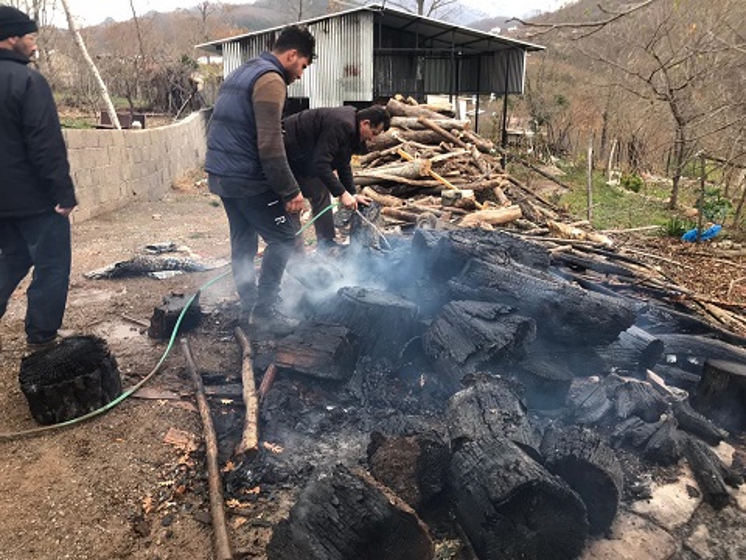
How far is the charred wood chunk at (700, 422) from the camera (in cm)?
347.9
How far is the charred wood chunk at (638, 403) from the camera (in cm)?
344.7
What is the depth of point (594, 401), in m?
3.498
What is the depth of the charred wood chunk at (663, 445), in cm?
316.6
